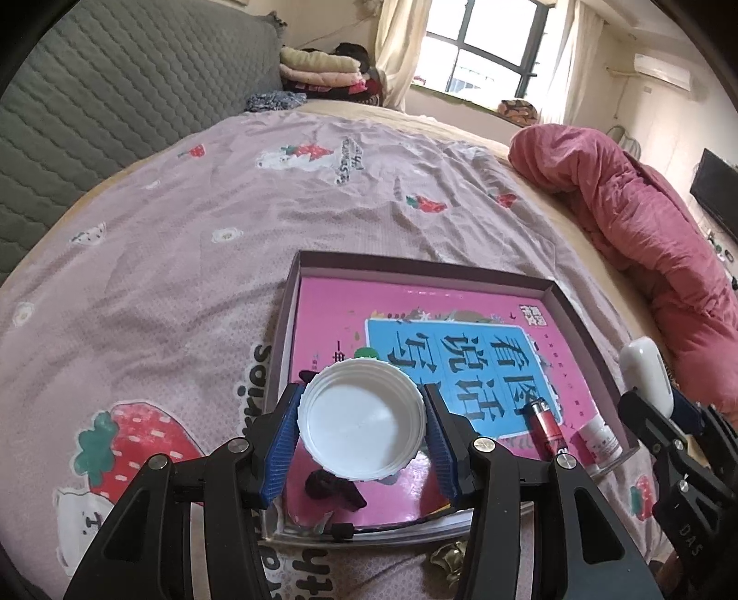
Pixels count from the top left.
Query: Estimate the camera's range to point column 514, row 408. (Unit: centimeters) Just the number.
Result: 20.1
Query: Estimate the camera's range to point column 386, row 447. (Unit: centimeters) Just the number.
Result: 10.2
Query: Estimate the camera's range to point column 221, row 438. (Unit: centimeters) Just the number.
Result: 15.3
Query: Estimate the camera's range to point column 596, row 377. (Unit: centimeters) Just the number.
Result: 21.7
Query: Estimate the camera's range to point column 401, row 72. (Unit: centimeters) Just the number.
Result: 170.5
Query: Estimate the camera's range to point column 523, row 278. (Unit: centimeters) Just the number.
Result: 29.2
